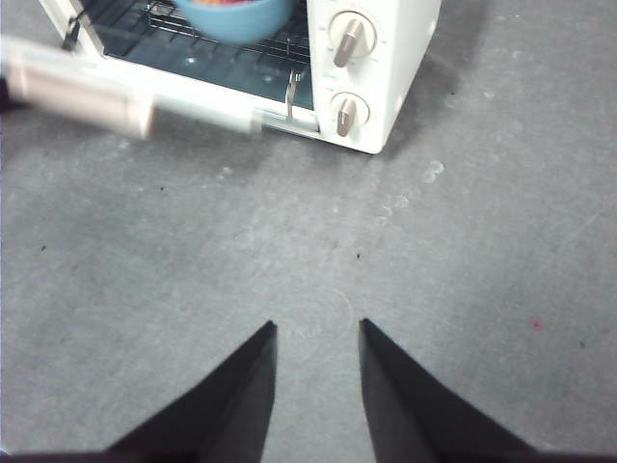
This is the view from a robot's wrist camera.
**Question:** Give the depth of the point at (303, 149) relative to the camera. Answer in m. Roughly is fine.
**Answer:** ~0.47 metres

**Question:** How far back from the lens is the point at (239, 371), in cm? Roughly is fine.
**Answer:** ~9 centimetres

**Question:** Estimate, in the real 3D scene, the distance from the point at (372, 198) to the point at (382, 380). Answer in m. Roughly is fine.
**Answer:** ~0.35 metres

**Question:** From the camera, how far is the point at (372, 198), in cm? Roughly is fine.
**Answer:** ~43 centimetres

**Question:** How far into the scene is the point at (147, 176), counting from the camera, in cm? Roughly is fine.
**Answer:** ~46 centimetres

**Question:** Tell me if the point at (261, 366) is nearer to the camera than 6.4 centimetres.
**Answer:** no

